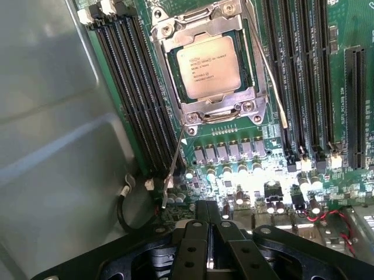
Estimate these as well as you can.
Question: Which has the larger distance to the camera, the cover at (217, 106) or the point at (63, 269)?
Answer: cover at (217, 106)

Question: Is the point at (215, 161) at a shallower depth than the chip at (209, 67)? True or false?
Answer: False.

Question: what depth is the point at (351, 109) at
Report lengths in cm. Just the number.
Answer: 16.3

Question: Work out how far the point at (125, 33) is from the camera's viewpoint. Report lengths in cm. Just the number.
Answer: 17.4

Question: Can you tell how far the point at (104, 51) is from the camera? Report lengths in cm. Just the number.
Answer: 18.3

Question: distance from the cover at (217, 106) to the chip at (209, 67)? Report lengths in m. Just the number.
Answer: 0.031

